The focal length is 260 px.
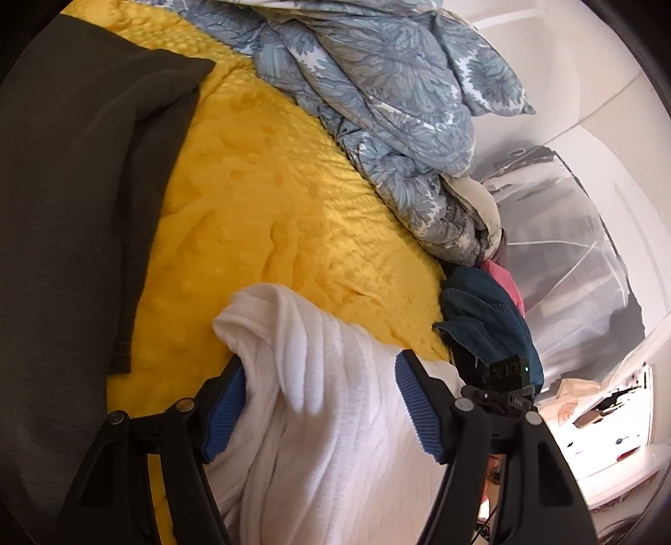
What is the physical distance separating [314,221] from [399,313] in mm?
174

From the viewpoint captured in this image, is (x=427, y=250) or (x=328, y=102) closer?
(x=328, y=102)

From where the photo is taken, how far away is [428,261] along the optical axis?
0.578 m

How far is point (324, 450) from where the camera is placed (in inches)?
3.65

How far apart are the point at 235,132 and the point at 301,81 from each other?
215 mm

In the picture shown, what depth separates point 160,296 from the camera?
0.338 ft

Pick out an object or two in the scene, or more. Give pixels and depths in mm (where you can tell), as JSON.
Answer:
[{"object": "yellow bedspread", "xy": [273, 218], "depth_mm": 185}, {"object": "dark grey garment", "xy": [71, 235]}, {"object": "white ribbed garment", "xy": [319, 403], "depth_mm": 104}, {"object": "blue floral duvet", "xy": [386, 109], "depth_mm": 284}]

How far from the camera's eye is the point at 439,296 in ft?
1.843

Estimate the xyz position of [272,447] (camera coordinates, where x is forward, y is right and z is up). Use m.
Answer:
(0.097, -0.024, -0.071)

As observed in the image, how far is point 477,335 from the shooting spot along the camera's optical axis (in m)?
0.456

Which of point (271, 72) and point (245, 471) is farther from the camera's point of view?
point (271, 72)

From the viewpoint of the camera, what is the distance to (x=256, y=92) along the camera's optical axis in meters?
0.227

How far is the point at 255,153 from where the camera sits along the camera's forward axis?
18.4 centimetres

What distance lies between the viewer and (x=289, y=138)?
0.277 m

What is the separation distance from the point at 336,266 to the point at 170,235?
0.160 metres

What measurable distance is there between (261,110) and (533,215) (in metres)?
1.339

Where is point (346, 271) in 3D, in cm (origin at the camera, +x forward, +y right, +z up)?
(25.9, 2.0, 1.6)

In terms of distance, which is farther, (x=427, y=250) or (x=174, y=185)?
(x=427, y=250)
